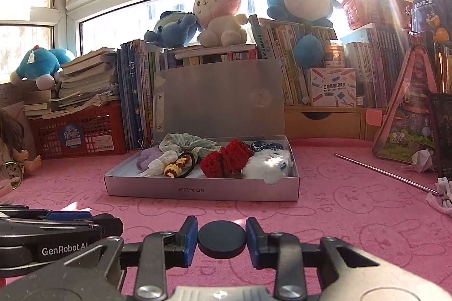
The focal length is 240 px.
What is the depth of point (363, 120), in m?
0.51
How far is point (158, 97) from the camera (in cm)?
57.0
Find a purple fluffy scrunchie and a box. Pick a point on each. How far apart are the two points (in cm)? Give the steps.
Purple fluffy scrunchie: pixel (148, 154), depth ≈ 46.0 cm
Box: pixel (332, 87), depth ≈ 51.3 cm
Offset across the image ≈ 44.0 cm
Depth offset = 51.3 - 46.0 = 5.3 cm
Distance = sqrt(offset across the image^2 + depth offset^2) = sqrt(44.0^2 + 5.3^2) = 44.3 cm
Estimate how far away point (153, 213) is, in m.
0.31
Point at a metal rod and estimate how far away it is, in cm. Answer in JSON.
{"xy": [394, 176], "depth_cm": 33.8}
